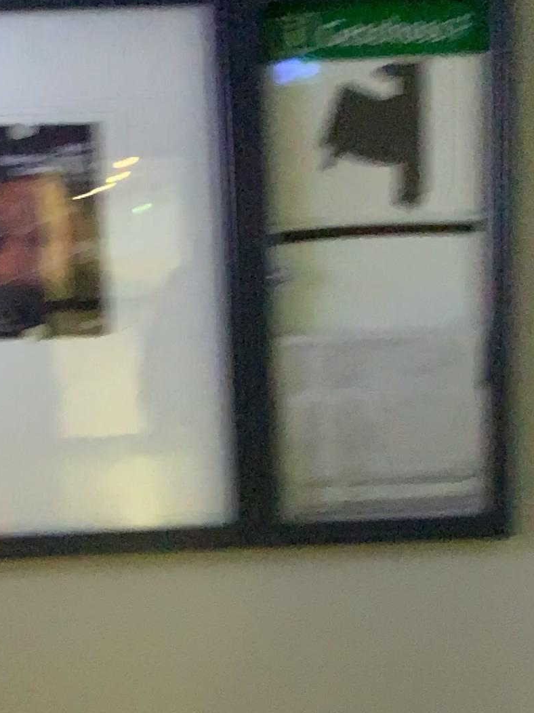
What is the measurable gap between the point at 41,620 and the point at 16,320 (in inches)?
25.3

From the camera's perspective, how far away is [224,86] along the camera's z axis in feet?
7.05

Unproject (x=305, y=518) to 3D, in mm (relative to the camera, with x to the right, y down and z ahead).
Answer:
(82, 340, 2247)

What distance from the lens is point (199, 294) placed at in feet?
7.28

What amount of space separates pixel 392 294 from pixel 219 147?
0.45 metres

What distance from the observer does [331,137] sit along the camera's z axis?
217cm

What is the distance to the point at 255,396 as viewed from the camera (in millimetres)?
2180

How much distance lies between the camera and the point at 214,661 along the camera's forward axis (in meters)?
2.30

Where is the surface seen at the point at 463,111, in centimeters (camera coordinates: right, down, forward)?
(39, -48, 216)

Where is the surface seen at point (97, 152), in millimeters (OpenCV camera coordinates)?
(-336, -404, 2179)

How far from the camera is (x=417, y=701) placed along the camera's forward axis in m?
2.31

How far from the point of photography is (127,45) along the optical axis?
7.10 ft

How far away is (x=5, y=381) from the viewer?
7.34 feet

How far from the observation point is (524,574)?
2.28 m
